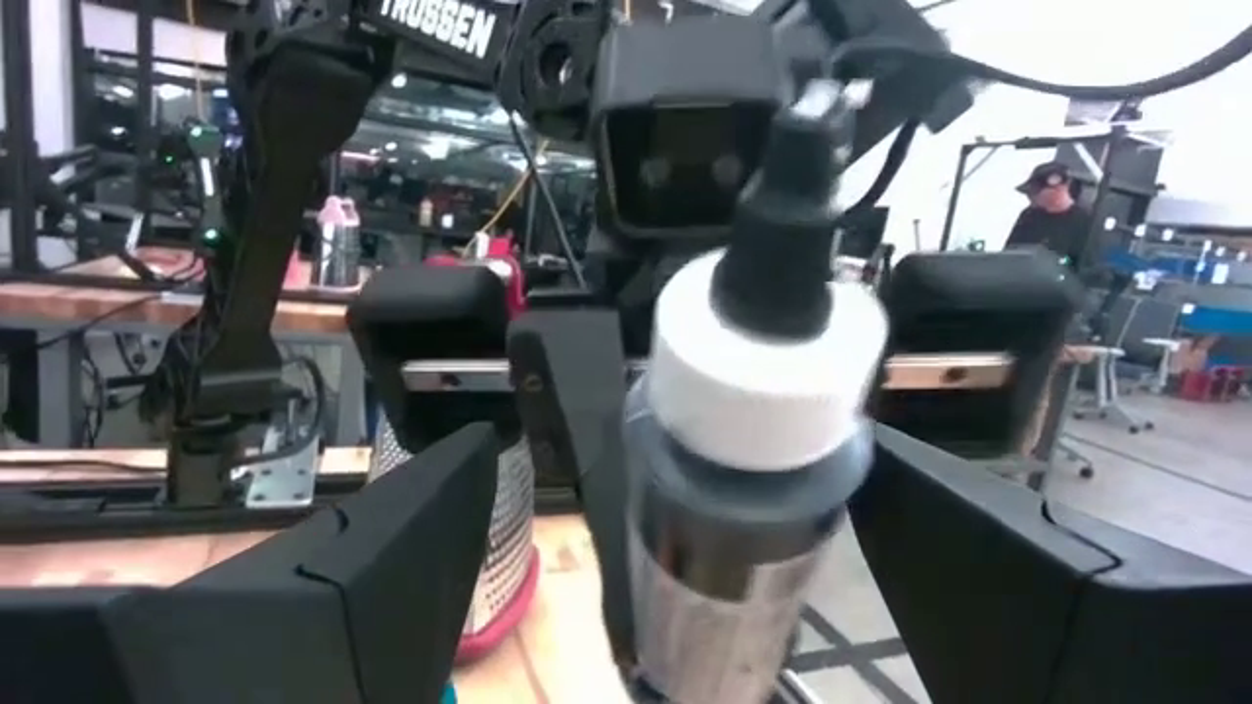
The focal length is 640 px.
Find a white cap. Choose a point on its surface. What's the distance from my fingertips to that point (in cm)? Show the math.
Where the fingertips would meet: pixel (686, 456), depth: about 10.9 cm
White cap: pixel (754, 397), depth: about 6.9 cm
Ahead = object depth - fingertip depth = 6.9 - 10.9 = -4.0 cm
Right of the fingertips: about 0.3 cm
Down from the fingertips: about -1.3 cm
Distance = sqrt(ahead^2 + right^2 + down^2) = sqrt((-4.0)^2 + 0.3^2 + (-1.3)^2) = 4.2 cm
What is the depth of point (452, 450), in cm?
9.2
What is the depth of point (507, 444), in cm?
20.0
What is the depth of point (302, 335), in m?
1.401
